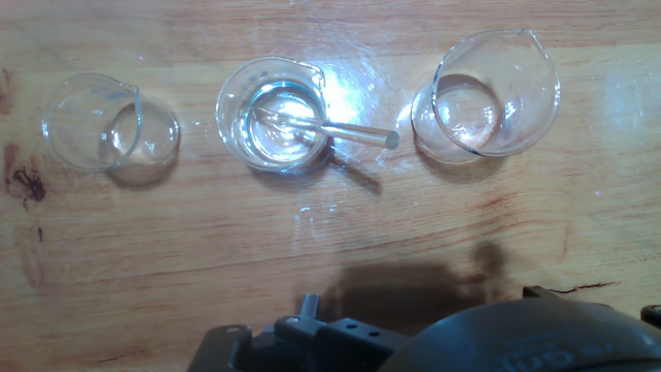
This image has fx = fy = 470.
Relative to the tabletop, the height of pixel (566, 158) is 0 millimeters.
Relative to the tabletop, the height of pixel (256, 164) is 18 millimeters.
